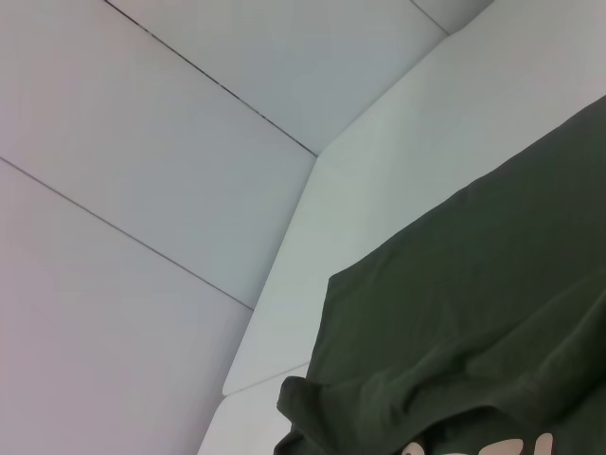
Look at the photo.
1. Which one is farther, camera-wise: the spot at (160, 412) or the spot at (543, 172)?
the spot at (160, 412)
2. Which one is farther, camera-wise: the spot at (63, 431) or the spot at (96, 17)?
the spot at (96, 17)
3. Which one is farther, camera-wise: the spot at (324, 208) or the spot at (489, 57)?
the spot at (324, 208)
